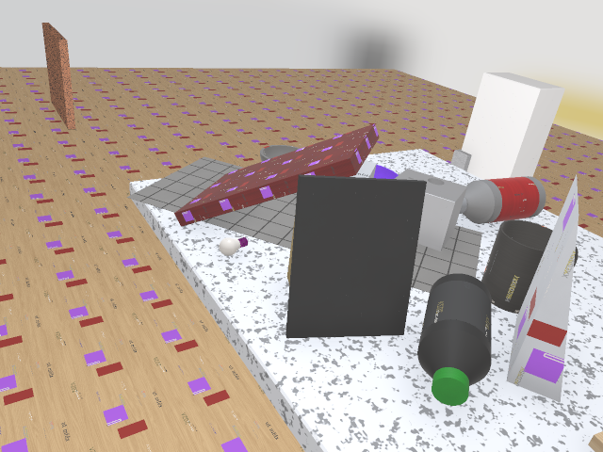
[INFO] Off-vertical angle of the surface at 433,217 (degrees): 0
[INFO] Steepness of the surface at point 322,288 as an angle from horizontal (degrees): 77
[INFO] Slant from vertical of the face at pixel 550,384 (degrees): 0
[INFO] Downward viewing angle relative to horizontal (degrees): 28
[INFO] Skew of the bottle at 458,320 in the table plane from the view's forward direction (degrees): 16
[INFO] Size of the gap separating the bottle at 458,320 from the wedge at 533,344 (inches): 1
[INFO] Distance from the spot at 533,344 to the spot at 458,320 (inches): 3
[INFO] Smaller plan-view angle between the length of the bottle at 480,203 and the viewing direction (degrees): 62
